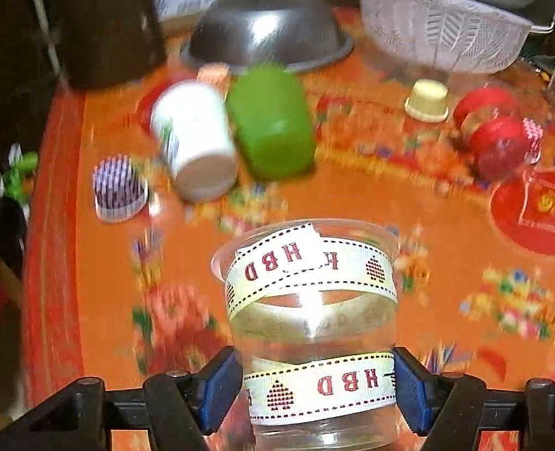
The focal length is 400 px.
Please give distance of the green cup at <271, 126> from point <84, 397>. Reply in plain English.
It's about 26.6 cm.
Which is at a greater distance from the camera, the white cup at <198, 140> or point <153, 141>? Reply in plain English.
Point <153, 141> is farther.
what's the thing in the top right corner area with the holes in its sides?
a white plastic basket
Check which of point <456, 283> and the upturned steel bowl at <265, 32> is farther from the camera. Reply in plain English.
The upturned steel bowl at <265, 32> sits farther back.
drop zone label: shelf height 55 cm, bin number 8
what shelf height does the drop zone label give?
the label gives a shelf height of 55 cm.
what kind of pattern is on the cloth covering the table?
it has a colorful floral pattern.
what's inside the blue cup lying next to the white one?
the cup-like thing lying next to the white one is green, not blue.
